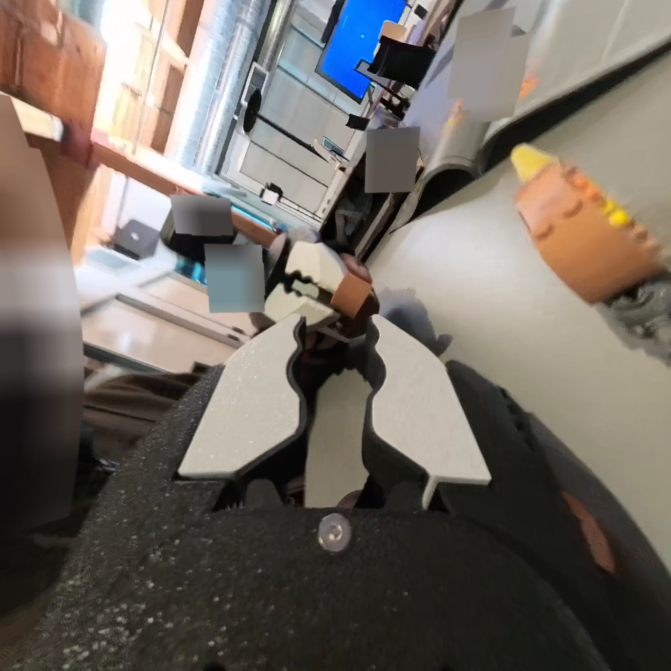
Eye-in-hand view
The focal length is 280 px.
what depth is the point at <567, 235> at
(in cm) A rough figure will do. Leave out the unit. 8
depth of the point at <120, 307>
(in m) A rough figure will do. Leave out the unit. 3.03
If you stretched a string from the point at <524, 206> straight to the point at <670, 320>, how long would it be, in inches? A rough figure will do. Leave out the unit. 2
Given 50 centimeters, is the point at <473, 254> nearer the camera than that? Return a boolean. True
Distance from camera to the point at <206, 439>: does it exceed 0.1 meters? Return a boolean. False
